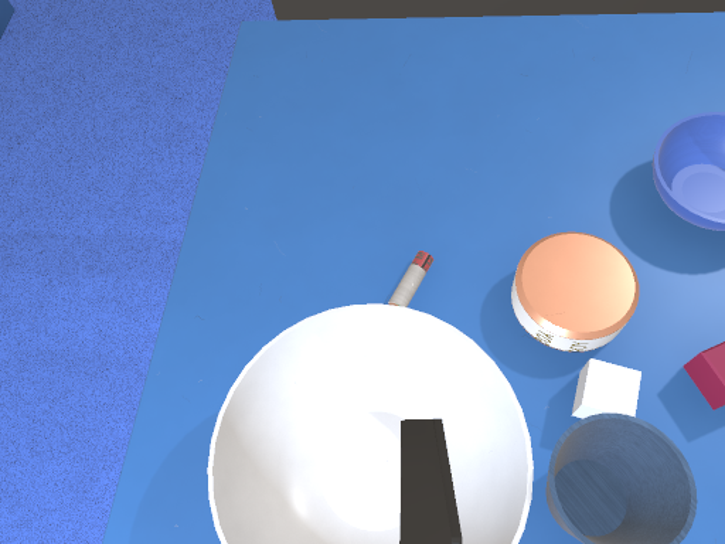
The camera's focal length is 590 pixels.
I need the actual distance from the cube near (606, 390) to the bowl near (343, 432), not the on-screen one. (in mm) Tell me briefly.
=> The direct distance between the cube near (606, 390) and the bowl near (343, 432) works out to 181mm.
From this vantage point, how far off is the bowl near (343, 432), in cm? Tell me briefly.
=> Measured from the camera, the bowl near (343, 432) is 42.1cm away.
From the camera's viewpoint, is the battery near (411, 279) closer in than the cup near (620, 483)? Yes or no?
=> no
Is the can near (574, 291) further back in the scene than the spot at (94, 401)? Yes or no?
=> no
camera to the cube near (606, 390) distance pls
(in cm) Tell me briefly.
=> The cube near (606, 390) is at a depth of 38.6cm.
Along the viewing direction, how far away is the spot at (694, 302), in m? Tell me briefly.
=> In camera coordinates, the spot at (694, 302) has a depth of 0.438m.
